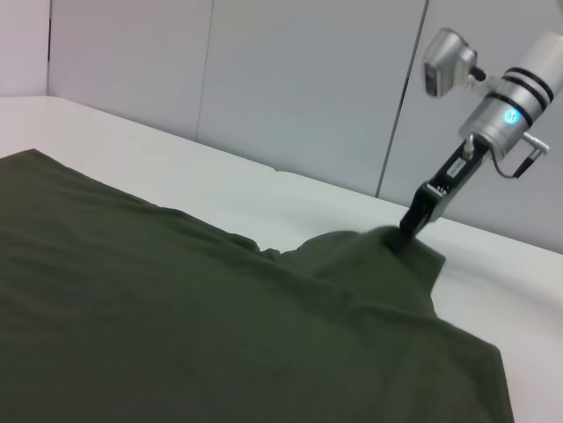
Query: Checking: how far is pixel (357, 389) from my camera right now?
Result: About 15.8 inches.
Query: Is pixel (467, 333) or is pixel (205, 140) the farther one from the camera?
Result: Pixel (205, 140).
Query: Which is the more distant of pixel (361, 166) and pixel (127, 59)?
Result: Pixel (127, 59).
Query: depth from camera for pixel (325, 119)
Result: About 37.8 inches.
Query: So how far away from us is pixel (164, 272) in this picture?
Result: About 20.6 inches.
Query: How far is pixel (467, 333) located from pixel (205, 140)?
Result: About 28.7 inches.
